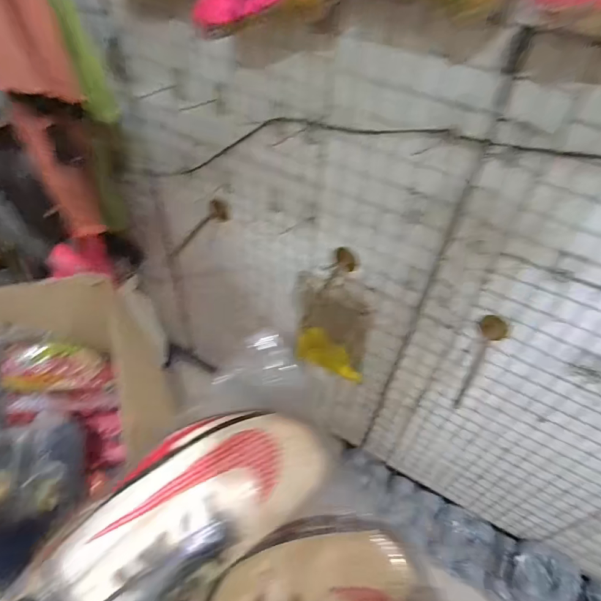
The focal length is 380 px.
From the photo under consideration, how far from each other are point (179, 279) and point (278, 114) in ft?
2.931

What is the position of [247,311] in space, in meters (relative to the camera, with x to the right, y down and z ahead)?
(-0.200, 0.051, 1.467)

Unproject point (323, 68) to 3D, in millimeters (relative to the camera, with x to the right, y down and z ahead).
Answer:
(46, -447, 812)

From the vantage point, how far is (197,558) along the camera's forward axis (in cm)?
20.9

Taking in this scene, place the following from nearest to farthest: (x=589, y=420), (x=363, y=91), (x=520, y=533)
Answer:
(x=363, y=91) → (x=589, y=420) → (x=520, y=533)

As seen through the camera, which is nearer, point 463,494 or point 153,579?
point 153,579

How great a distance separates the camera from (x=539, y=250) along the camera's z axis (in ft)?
2.547

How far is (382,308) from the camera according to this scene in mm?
1074

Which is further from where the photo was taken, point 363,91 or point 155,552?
point 363,91

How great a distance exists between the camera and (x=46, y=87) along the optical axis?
2.897ft

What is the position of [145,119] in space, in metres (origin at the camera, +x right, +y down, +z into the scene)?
(-0.454, -0.518, 1.202)

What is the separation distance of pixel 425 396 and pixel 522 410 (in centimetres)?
27.3

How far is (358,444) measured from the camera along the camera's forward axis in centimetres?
155.8

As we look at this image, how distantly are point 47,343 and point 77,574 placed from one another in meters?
0.658

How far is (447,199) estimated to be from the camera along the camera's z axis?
82.6cm

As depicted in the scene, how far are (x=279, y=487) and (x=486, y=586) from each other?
4.979ft

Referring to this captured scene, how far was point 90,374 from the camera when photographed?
0.778 meters

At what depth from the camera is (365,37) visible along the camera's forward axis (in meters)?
0.741

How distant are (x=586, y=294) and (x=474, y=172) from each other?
33.4 cm

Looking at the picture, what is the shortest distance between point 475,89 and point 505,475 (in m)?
1.123

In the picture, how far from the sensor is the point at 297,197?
3.387 ft

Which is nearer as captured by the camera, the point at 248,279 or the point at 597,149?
the point at 597,149

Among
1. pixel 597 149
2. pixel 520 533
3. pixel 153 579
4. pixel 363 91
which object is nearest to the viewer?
pixel 153 579
